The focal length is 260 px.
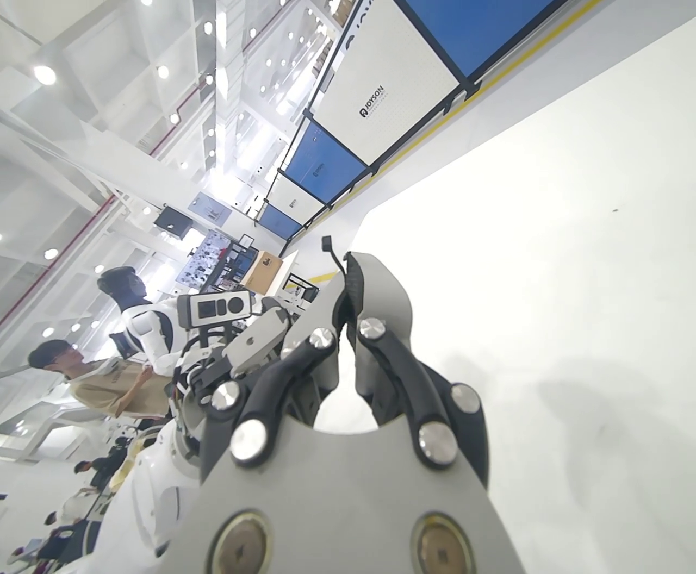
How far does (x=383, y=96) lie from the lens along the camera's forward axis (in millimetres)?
2258

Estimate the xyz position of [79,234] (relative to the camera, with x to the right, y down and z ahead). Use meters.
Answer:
(-4.282, -0.635, 3.755)

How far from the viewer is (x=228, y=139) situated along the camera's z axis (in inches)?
188.71

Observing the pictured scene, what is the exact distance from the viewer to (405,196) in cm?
57.5

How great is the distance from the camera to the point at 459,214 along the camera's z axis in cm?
38.3

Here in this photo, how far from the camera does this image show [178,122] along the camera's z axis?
14.008ft

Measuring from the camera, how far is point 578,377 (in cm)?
17.7

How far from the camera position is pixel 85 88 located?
112.10 inches

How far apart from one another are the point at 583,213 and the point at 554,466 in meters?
0.217

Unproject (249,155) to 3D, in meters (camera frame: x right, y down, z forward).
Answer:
(-2.092, -2.442, 4.945)

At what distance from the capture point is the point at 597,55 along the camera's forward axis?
1135 mm

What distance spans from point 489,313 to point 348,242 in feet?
7.631

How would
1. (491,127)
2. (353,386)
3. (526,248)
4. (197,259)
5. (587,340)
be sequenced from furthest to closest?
(197,259) > (491,127) > (353,386) > (526,248) > (587,340)

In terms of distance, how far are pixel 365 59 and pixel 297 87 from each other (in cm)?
338.8

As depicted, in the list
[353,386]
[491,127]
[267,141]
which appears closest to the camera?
[353,386]

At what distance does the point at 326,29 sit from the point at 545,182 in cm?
595.1

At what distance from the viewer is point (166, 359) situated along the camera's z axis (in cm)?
119.2

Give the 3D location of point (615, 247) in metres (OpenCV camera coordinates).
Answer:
(0.213, -0.022, 0.200)

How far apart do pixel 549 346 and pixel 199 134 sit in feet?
20.300

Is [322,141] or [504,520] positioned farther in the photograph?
[322,141]

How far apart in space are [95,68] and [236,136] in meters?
2.173

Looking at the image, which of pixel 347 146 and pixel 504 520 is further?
pixel 347 146

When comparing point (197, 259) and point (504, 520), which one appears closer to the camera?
point (504, 520)
